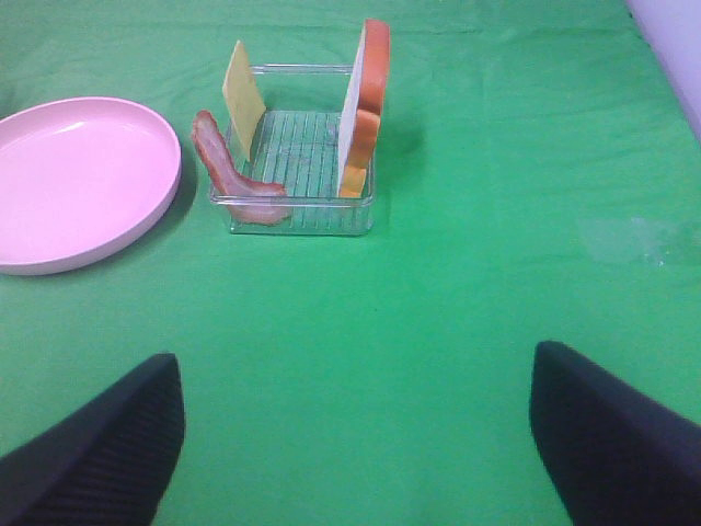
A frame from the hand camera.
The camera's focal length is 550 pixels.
Q: Advance the TCP 800 mm along its approach direction: would it remain short of the reddish-pink bacon strip at x=230, y=183?
A: no
Q: Can you see if the reddish-pink bacon strip at x=230, y=183 is left of the fingertips?
A: yes
